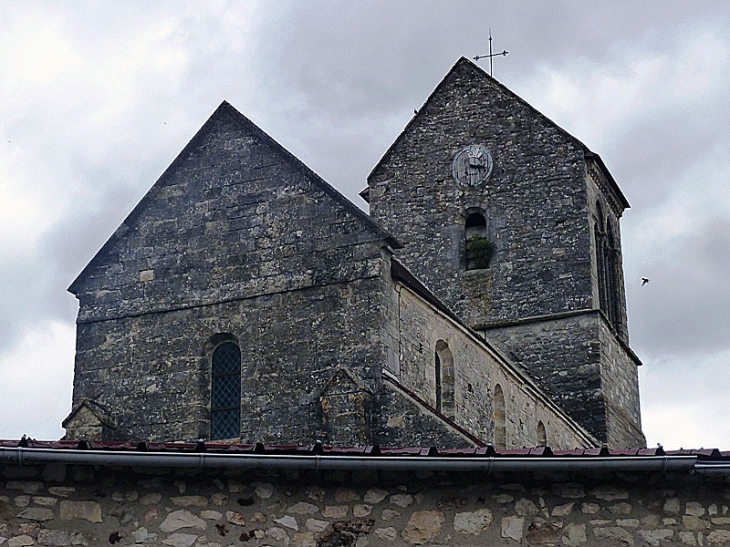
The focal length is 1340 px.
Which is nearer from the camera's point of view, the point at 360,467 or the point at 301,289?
the point at 360,467

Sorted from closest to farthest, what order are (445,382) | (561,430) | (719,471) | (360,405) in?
(719,471)
(360,405)
(445,382)
(561,430)

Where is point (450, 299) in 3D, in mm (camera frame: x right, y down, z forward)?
(1885, 573, 29625)

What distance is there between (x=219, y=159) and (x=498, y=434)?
6.69 metres

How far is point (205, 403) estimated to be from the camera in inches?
758

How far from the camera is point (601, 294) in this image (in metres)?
30.0

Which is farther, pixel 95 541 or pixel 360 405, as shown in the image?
pixel 360 405

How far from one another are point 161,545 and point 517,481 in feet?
9.01

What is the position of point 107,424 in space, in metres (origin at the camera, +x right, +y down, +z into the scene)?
(-3.70, 2.17, 19.30)

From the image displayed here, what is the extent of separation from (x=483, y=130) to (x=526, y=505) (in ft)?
69.1

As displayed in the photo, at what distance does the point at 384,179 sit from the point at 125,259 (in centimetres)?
1167

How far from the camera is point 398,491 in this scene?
10312 mm

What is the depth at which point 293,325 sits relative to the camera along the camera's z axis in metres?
18.8

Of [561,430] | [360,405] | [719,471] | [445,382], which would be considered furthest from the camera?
[561,430]

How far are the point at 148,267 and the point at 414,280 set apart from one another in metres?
4.03

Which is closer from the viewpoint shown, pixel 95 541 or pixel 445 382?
pixel 95 541

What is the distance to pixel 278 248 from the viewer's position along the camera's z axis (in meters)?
19.4

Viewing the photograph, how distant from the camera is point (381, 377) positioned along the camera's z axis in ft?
58.7

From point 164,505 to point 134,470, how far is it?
13.9 inches

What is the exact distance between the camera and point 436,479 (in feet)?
33.9

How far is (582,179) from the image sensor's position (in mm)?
29500

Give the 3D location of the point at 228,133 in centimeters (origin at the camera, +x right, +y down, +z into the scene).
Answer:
(-207, -212, 2036)

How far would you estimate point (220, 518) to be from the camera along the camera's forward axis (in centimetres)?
1023
